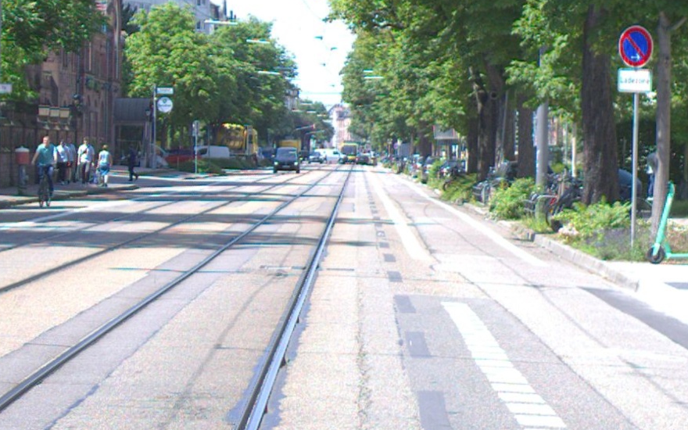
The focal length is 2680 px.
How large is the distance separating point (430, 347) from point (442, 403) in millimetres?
4544

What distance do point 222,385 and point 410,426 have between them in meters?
2.69

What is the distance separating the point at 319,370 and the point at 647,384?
2287mm

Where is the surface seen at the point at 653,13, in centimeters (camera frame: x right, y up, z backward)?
(542, 350, -4699)

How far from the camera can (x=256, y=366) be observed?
733 inches

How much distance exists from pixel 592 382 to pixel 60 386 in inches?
146

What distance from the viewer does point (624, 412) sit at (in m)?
16.4

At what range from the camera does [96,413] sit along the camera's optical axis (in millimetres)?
15393

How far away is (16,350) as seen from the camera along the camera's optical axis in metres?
19.5

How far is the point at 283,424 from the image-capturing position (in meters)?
15.1

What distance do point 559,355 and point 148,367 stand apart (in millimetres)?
4116

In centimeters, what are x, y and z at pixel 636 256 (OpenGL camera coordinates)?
(424, -59, -3906)

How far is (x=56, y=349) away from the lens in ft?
64.5

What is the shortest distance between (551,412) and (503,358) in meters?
4.35

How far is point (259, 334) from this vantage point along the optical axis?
21.8m

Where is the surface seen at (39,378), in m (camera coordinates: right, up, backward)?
(-2.00, -1.06, -17.51)

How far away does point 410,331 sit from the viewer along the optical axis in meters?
23.2

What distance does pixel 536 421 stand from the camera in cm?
1560
